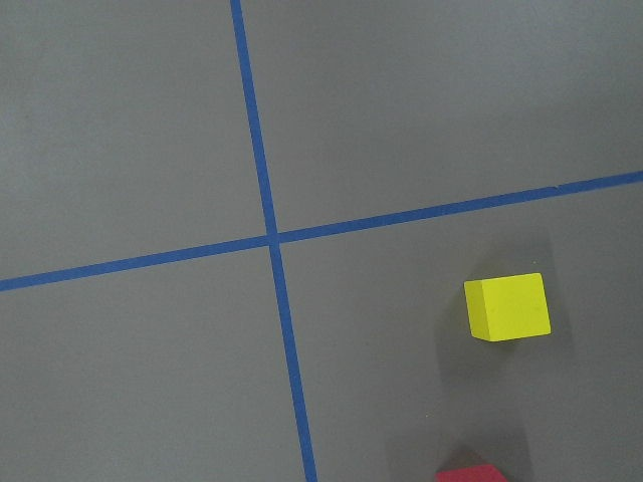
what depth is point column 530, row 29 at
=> 17.6 inches
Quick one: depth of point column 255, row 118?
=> 17.4 inches
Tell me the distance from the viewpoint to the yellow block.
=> 14.6 inches
